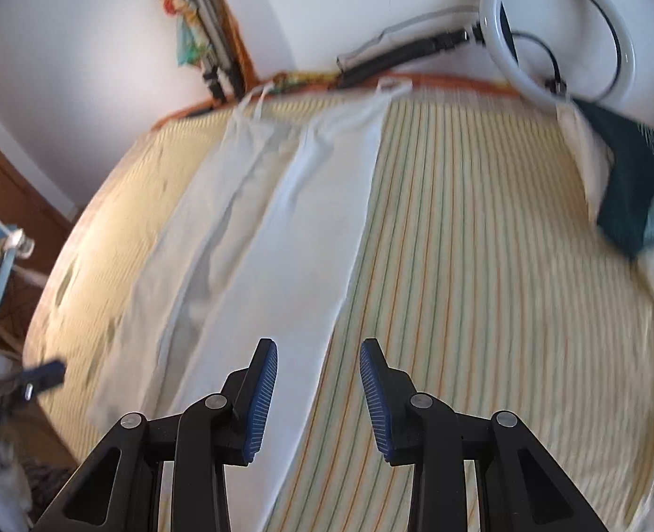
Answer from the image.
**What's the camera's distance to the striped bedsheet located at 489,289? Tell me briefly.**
184 mm from the camera.

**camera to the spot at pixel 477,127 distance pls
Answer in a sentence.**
Its depth is about 272 mm.

